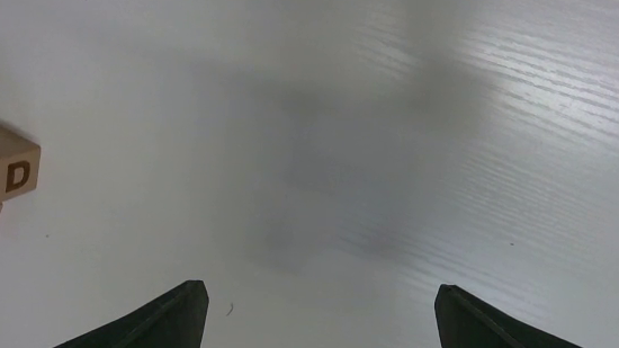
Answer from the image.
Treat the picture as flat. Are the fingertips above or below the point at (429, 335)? above
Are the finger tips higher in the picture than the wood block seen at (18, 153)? no
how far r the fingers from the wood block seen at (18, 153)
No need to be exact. approx. 20 centimeters
